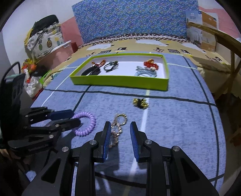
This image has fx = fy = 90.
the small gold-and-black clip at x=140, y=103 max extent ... 3.0 centimetres
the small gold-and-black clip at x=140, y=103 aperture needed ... 1.9 centimetres
